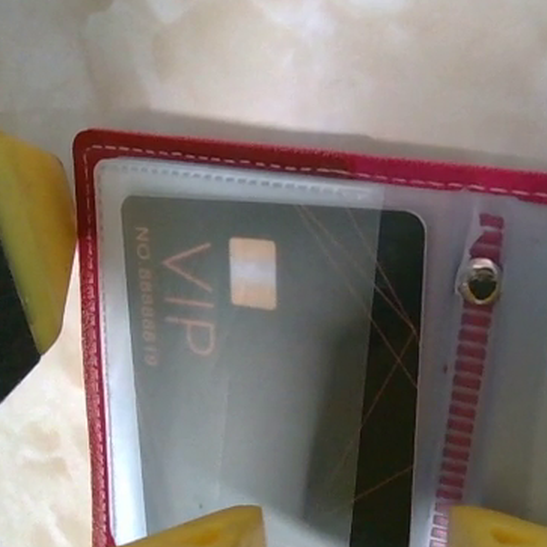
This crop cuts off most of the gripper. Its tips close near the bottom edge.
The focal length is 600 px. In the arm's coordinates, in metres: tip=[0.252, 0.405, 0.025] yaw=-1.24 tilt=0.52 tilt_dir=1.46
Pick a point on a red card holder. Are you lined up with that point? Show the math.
Red card holder: at (249, 155)
Going straight down, the gripper lands at: (377, 510)
Error right in the picture ≈ -0.024 m
Error up in the picture ≈ 0.058 m
Picture right, in the arm's axes = (cos(yaw), sin(yaw)) = (cos(-1.24), sin(-1.24)) = (0.325, -0.946)
Picture up, in the arm's axes = (-sin(yaw), cos(yaw)) = (0.946, 0.325)
Move = error right × picture right + error up × picture up = -0.024 × (0.325, -0.946) + 0.058 × (0.946, 0.325) = (0.047, 0.042) m
Goal = tip + move = (0.252, 0.405) + (0.047, 0.042) = (0.299, 0.447) m
Length of the move = √(0.047² + 0.042²) = 0.063 m
Lined up (within 0.02 m)? 0.063 ≥ 0.02, so no
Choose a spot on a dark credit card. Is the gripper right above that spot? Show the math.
Dark credit card: at (278, 380)
Going straight down, the gripper lands at: (377, 510)
Error right in the picture ≈ -0.018 m
Error up in the picture ≈ 0.022 m
Picture right, in the arm's axes = (cos(yaw), sin(yaw)) = (cos(-1.24), sin(-1.24)) = (0.325, -0.946)
Picture up, in the arm's axes = (-sin(yaw), cos(yaw)) = (0.946, 0.325)
Move = error right × picture right + error up × picture up = -0.018 × (0.325, -0.946) + 0.022 × (0.946, 0.325) = (0.015, 0.024) m
Goal = tip + move = (0.252, 0.405) + (0.015, 0.024) = (0.267, 0.429) m
Length of the move = √(0.015² + 0.024²) = 0.028 m
Lined up (within 0.02 m)? 0.028 ≥ 0.02, so no
